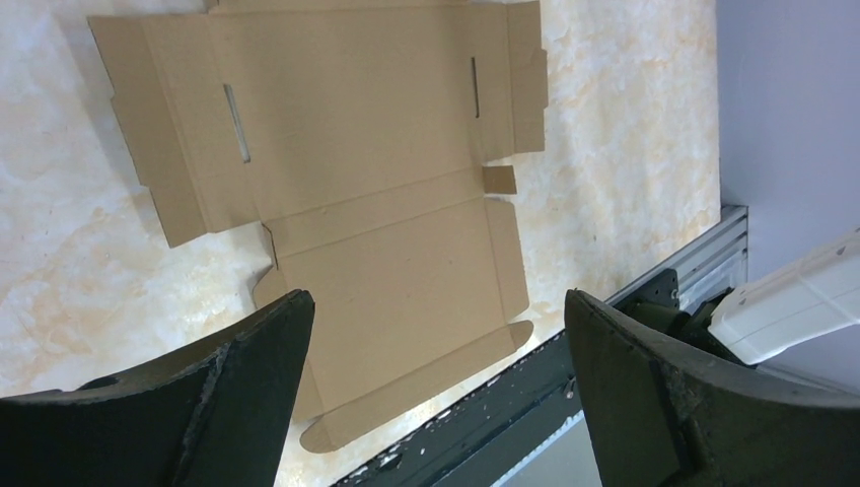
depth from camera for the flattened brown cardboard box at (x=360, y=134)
~332 mm
